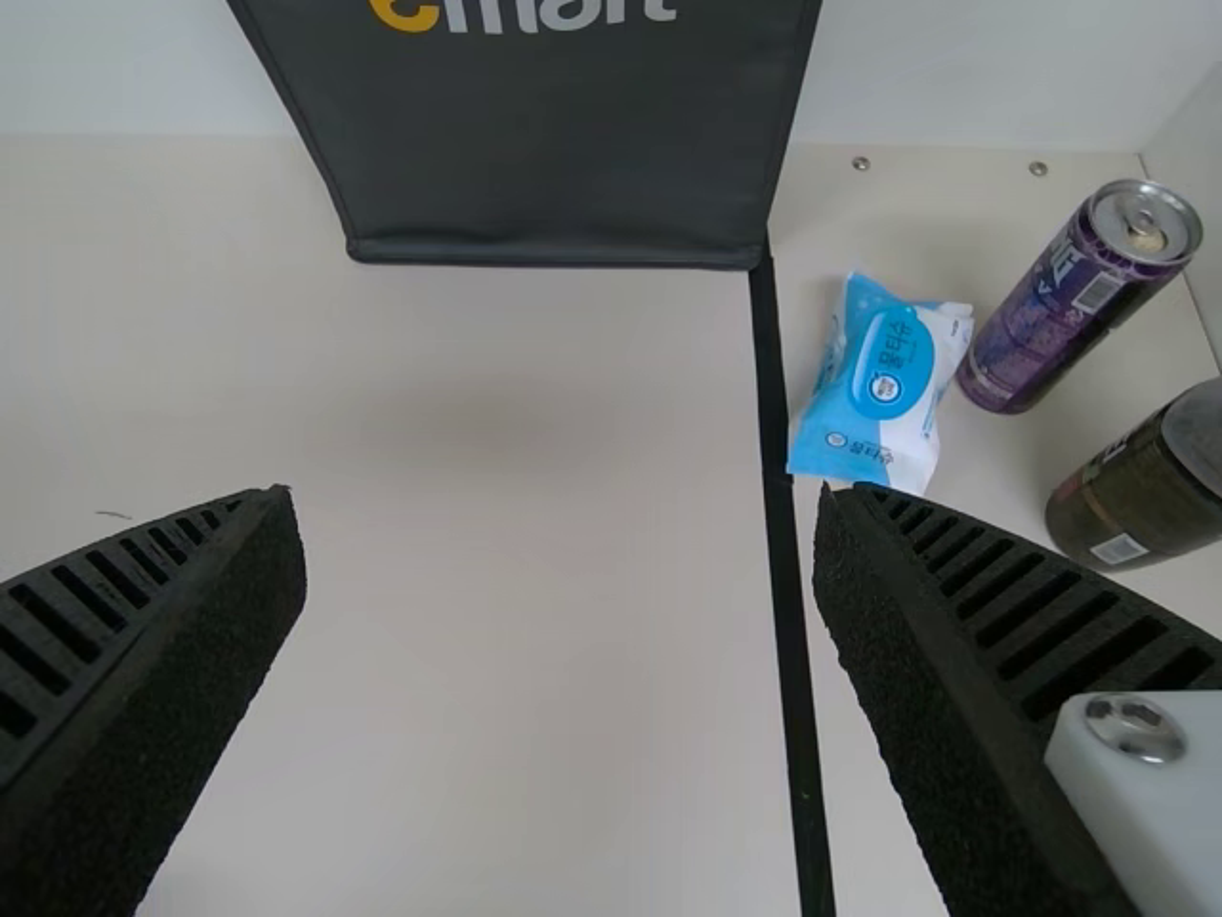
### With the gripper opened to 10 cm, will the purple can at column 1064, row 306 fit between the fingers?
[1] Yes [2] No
[1]

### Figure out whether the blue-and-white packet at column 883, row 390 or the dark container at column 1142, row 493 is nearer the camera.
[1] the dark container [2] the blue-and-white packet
[1]

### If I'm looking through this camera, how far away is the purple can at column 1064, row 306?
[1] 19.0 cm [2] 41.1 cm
[2]

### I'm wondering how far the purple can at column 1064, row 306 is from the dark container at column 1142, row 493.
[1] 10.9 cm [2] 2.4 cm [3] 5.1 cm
[1]

